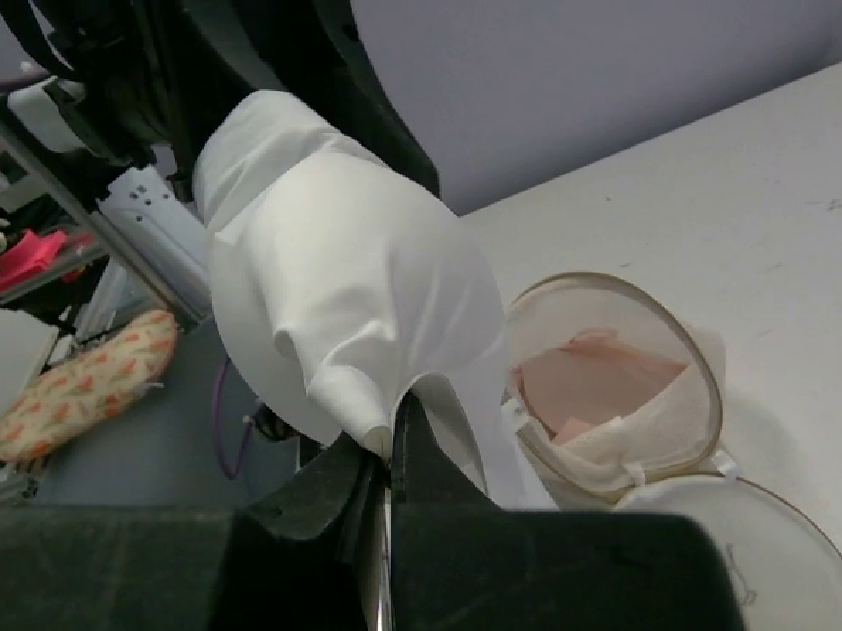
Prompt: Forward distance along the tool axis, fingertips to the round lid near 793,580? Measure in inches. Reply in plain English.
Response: Depth-wise, along the approach, the round lid near 793,580 lies in front of the fingers by 1.3 in.

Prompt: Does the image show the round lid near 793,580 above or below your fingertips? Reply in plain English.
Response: In the image, the round lid near 793,580 is below the fingertips.

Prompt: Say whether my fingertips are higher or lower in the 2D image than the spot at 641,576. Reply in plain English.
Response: The fingertips are higher in the 2D image.

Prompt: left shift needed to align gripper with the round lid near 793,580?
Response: no

